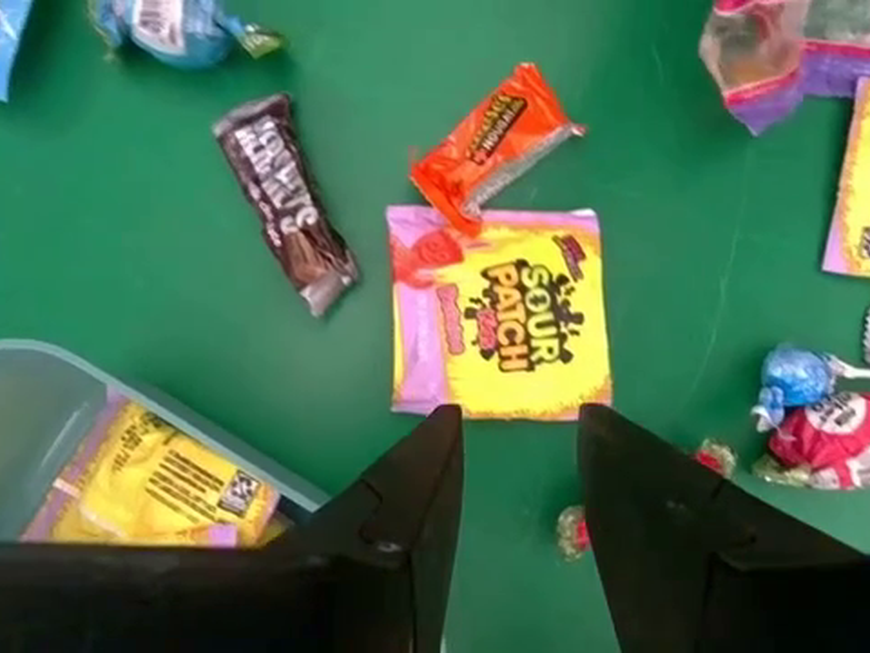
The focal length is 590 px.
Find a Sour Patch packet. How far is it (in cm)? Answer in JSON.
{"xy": [499, 307], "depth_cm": 20.8}
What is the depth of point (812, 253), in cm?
22.9
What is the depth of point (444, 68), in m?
0.228
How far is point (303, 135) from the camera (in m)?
0.223
